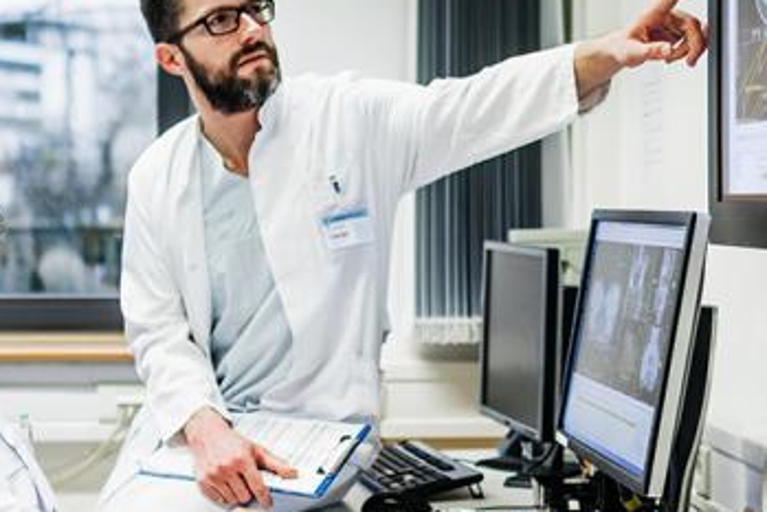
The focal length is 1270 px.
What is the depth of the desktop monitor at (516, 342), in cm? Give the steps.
Edge pixels: (522, 245), (519, 434)
True size ≈ 32.5 cm
Size in pixels = sqrt((522 - 519)^2 + (434 - 245)^2) = 189 px
Distance from the camera = focal length * true size / size in pixels = 1270 * 32.5 / 189 = 218.4 cm
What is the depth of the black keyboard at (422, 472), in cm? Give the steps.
Edge pixels: (360, 478), (483, 477)
True size ≈ 19.9 cm
Size in pixels = sqrt((483 - 360)^2 + (478 - 477)^2) = 123 px
Distance from the camera = focal length * true size / size in pixels = 1270 * 19.9 / 123 = 205.5 cm
